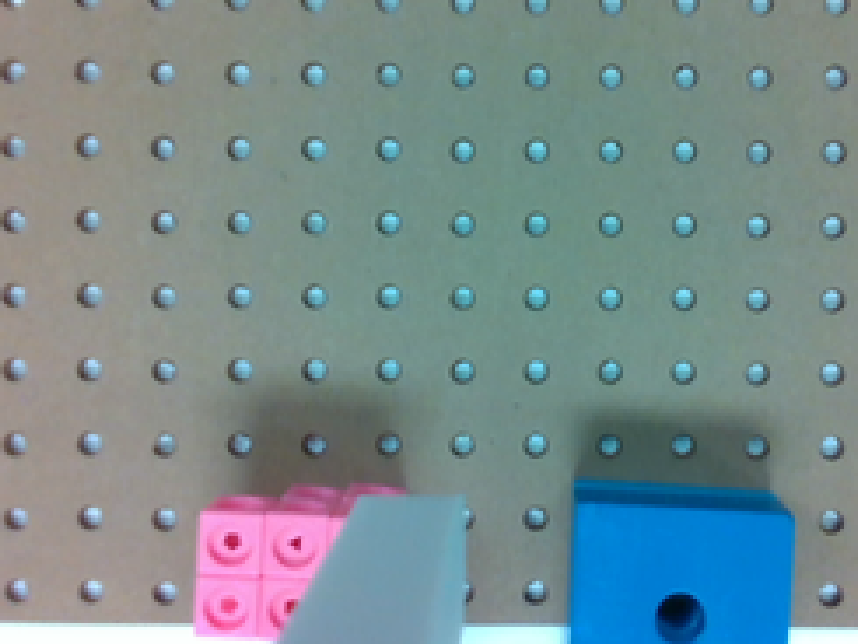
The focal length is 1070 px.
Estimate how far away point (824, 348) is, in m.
0.36
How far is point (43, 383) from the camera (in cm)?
36.0
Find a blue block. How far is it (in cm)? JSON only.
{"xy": [681, 582], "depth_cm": 33.0}
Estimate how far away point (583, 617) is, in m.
0.33
